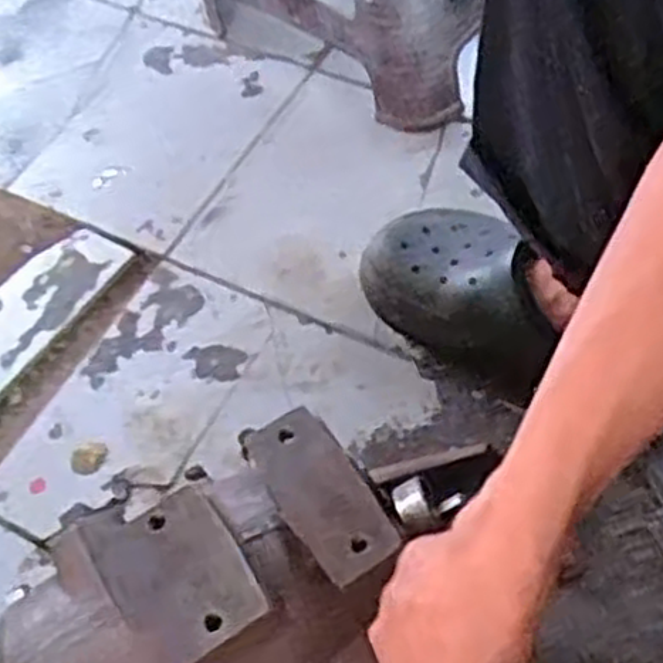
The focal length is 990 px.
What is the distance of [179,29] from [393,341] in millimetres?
451

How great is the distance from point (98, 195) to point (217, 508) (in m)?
0.49

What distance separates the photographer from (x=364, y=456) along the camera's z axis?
760 mm

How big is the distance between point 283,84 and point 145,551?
0.59 meters

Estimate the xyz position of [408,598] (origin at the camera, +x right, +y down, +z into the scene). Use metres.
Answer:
(0.036, 0.122, 0.456)

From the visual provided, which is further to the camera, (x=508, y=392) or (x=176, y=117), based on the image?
(x=176, y=117)

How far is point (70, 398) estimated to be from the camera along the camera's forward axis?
0.84 metres

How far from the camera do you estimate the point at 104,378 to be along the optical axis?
845 mm

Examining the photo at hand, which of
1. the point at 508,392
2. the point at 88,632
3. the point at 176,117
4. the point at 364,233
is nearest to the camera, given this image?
the point at 88,632

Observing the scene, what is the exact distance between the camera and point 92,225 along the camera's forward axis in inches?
36.80

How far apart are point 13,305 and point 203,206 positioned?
0.598ft

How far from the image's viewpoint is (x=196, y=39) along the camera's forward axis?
103.9cm

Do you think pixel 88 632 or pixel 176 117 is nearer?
pixel 88 632

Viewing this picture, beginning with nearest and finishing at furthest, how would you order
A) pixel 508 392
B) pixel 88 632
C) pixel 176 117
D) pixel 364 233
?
1. pixel 88 632
2. pixel 508 392
3. pixel 364 233
4. pixel 176 117

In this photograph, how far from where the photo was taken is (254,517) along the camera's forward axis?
53.6 cm

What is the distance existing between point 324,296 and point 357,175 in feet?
0.43

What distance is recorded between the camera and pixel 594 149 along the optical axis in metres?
0.55

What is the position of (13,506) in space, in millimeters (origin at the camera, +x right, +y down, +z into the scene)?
(-236, 131, 796)

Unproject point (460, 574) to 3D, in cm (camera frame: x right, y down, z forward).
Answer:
(5.6, 10.4, 42.4)

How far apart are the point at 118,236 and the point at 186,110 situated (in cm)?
14.9

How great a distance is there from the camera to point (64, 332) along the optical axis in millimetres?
884

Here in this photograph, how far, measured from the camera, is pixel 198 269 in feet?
2.90
